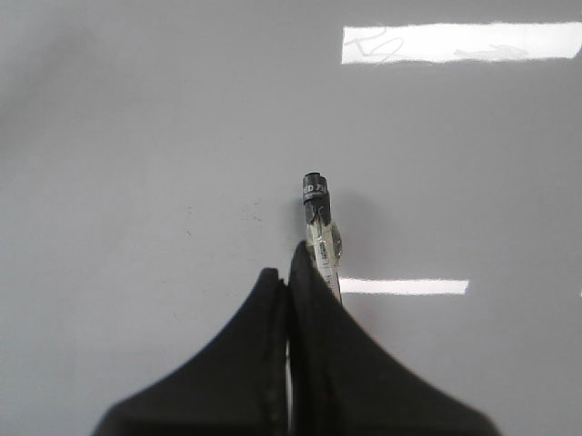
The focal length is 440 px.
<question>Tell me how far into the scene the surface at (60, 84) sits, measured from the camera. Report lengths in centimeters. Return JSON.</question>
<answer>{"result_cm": 40.2}</answer>
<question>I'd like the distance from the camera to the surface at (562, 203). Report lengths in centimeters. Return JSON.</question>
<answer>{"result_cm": 38.1}</answer>
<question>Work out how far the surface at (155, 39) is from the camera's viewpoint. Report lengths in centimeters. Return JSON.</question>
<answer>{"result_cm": 41.5}</answer>
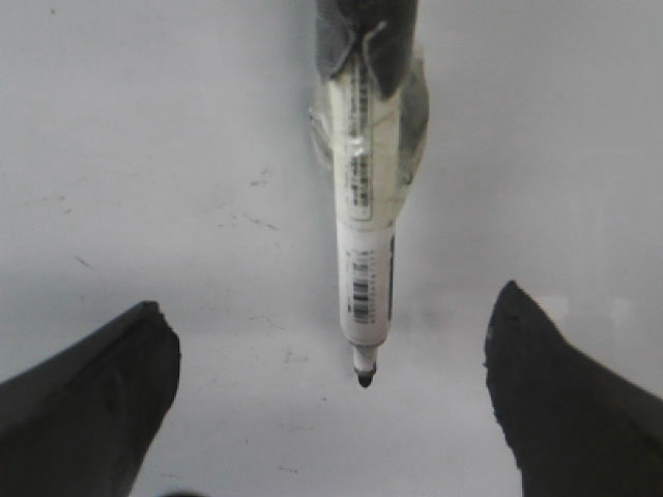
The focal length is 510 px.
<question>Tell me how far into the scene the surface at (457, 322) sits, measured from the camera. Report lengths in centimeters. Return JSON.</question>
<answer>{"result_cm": 16.8}</answer>
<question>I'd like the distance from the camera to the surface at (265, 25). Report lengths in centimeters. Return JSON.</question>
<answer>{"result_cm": 12.6}</answer>
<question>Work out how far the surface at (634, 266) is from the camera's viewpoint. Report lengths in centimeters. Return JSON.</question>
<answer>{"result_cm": 15.9}</answer>
